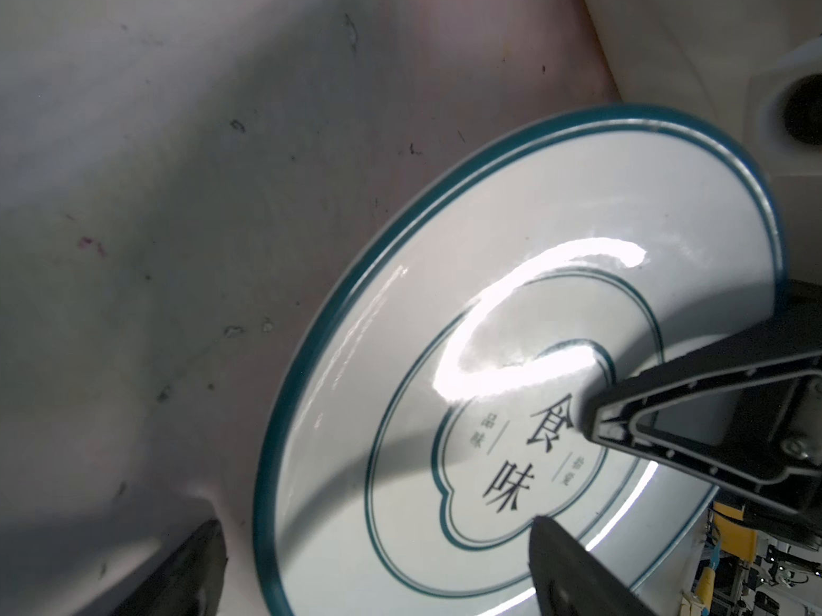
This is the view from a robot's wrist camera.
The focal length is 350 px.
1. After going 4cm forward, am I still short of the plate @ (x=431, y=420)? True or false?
False
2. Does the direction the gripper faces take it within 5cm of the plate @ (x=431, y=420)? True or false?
True
